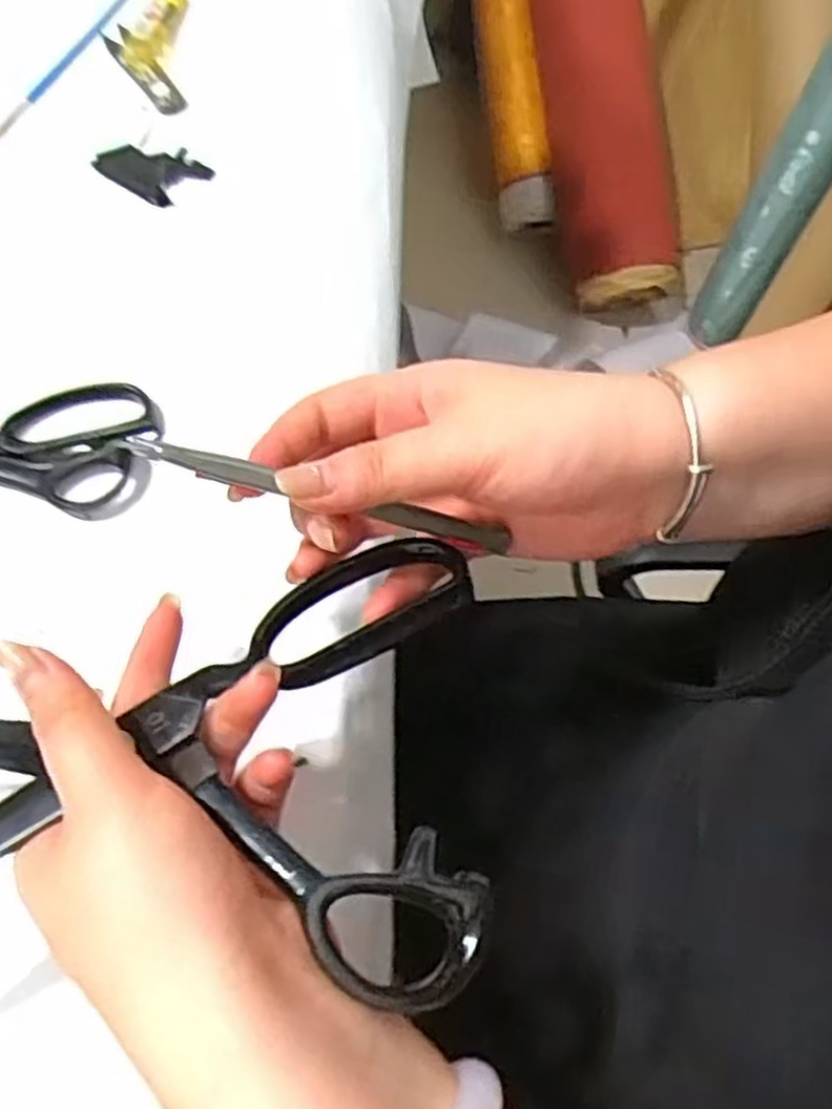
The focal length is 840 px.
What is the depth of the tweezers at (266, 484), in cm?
29.6
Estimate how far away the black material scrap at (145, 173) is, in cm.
49.8
